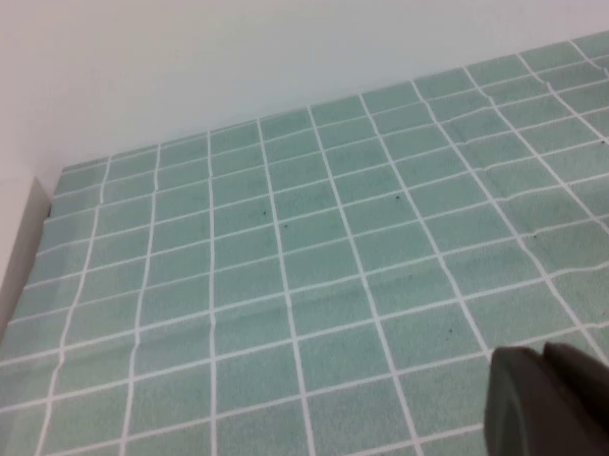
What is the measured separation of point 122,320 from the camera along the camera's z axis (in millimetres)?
412

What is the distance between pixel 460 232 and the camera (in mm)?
408

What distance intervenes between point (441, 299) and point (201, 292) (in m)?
0.159

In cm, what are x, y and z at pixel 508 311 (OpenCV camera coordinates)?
(11.3, 4.7, 34.7)

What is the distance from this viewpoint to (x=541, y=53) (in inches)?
22.37

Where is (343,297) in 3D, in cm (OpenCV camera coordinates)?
(2.4, 4.3, 38.3)

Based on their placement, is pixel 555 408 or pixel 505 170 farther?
pixel 505 170

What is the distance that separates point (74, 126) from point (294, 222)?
24.5cm

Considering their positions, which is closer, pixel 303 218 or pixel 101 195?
pixel 303 218

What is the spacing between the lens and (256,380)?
34.6 centimetres

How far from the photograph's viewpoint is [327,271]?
406 mm

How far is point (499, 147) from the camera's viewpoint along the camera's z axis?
0.475 metres

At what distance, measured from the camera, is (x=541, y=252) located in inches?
14.88

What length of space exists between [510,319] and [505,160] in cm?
15.9

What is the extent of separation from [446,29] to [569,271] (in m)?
0.284

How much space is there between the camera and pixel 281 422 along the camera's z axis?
0.320 metres

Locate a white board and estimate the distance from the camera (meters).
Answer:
(7, 268), 0.480 meters

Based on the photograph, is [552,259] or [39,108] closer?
[552,259]
